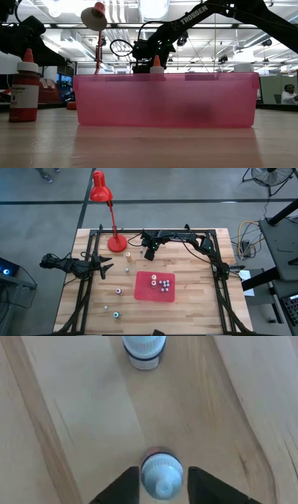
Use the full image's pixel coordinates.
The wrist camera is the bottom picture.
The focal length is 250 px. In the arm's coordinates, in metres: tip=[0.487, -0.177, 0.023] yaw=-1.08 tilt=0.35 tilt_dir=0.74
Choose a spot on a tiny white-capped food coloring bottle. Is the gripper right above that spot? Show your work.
Tiny white-capped food coloring bottle: pixel (161, 476)
Spot straight below the gripper: (169, 482)
Gap right in the picture ≈ -0.003 m
Gap up in the picture ≈ 0.005 m
Picture right, in the arm's axes = (cos(yaw), sin(yaw)) = (cos(-1.08), sin(-1.08)) = (0.471, -0.882)
Picture up, in the arm's axes = (-sin(yaw), cos(yaw)) = (0.882, 0.471)
Move = gap right × picture right + gap up × picture up = -0.003 × (0.471, -0.882) + 0.005 × (0.882, 0.471) = (0.003, 0.005) m
New position = tip + move = (0.487, -0.177) + (0.003, 0.005) = (0.490, -0.172) m
Length of the move = √(0.003² + 0.005²) = 0.006 m
Lined up (within 0.02 m)? 0.006 < 0.02, so yes
